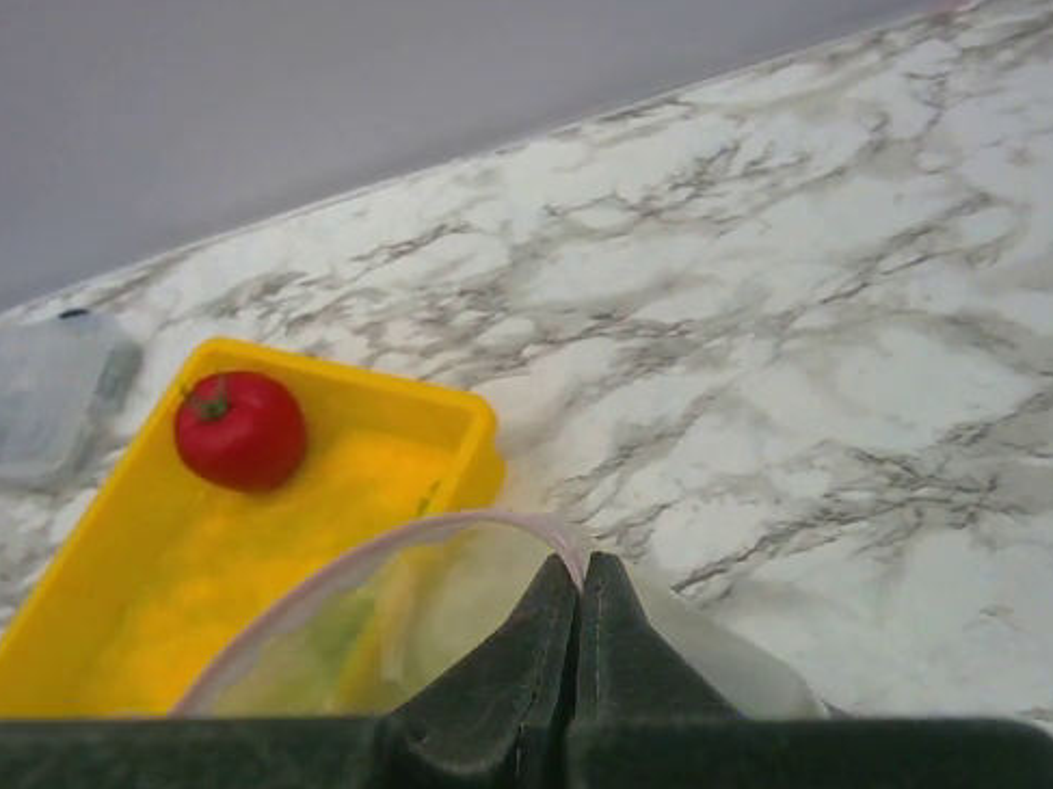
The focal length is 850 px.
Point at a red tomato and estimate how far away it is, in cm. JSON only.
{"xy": [238, 422], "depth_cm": 52.9}
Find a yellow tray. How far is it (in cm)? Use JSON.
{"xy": [171, 563], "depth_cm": 57.1}
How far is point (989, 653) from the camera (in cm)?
40.6
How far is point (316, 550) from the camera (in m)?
0.543
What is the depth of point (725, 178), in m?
0.602
